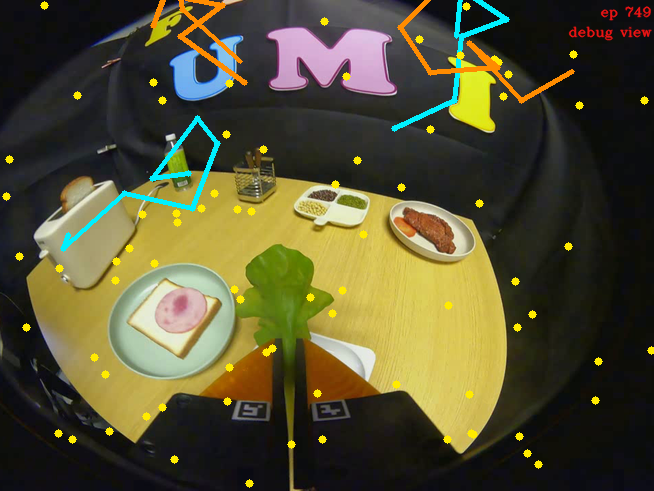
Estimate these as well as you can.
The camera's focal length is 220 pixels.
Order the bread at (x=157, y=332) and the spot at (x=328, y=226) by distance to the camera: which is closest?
the bread at (x=157, y=332)
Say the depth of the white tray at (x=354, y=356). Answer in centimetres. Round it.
24 centimetres
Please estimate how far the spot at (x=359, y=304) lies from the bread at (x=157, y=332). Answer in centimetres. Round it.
29 centimetres
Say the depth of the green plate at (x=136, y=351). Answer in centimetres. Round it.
19 centimetres
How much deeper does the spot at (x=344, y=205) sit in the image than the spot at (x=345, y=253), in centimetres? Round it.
10 centimetres
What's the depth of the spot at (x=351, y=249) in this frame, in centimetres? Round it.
41 centimetres
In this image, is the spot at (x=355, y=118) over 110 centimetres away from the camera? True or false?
false
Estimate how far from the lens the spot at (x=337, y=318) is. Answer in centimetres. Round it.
29 centimetres
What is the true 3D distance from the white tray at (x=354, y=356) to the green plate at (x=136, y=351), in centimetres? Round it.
30 centimetres
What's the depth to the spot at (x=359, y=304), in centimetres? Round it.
31 centimetres
